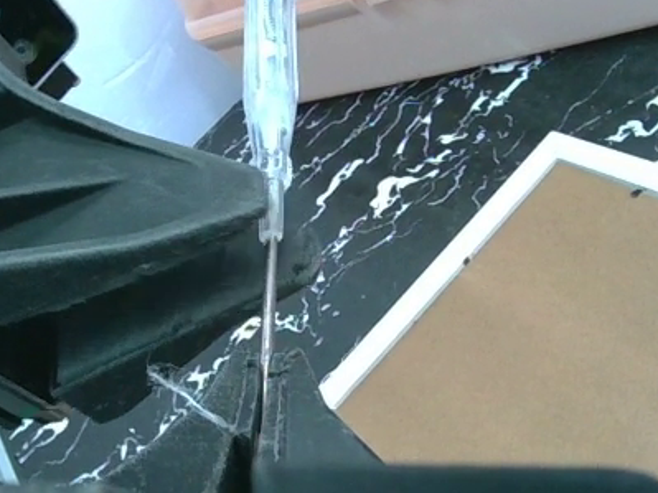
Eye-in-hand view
How far off is point <266, 211> from whoever took this picture?
Options: 5.7 inches | 7.9 inches

5.7 inches

How much distance separates the camera from point <40, 258>?
Options: 5.5 inches | 11.6 inches

5.5 inches

Find the distance between point <368, 238> and point <165, 300>.
Options: 6.8 inches | 31.0 inches | 14.5 inches | 66.1 inches

14.5 inches

How far apart are point <653, 155> and point <40, 258> in real space, point to point?
Options: 16.4 inches | 24.9 inches

16.4 inches

Determine the distance from point <294, 197> to point <266, 211>.
Options: 72.4 inches | 36.3 inches | 18.2 inches

18.2 inches

